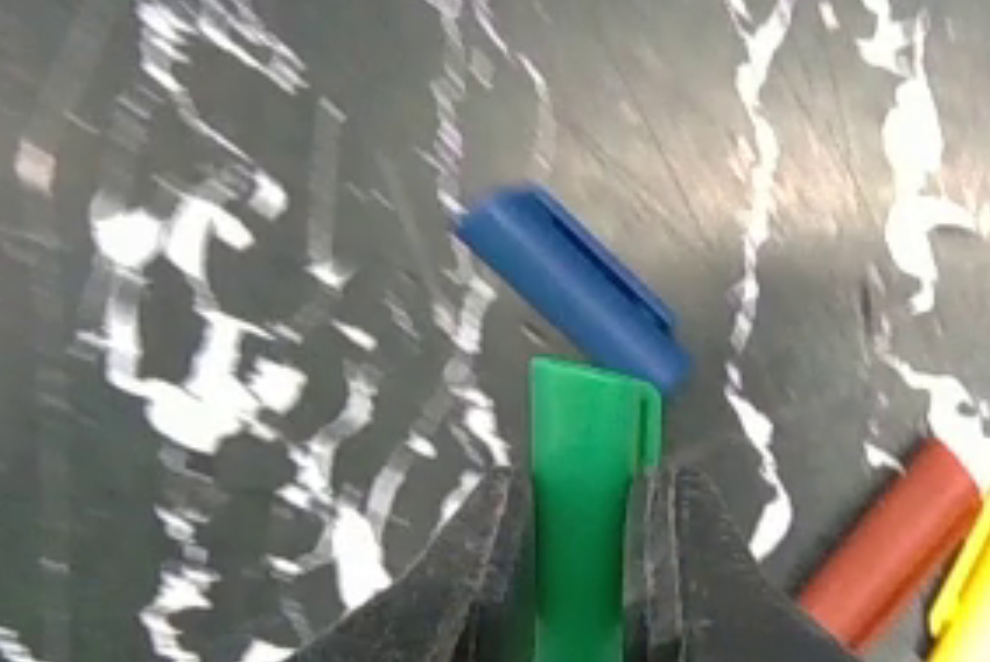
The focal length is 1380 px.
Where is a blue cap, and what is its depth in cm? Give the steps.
Pixel: (578, 285)
Edge pixels: (484, 196), (681, 385)
Apparent size = √((681 - 484)² + (385 - 196)²) = 273 px
Physical size ≈ 4.2 cm
Depth = focal length · physical size / apparent size = 1380 · 4.2 / 273 = 21.2 cm
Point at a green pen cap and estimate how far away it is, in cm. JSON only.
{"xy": [589, 502], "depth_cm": 14.3}
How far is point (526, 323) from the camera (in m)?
0.221
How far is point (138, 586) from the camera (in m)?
0.226
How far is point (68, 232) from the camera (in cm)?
22.4
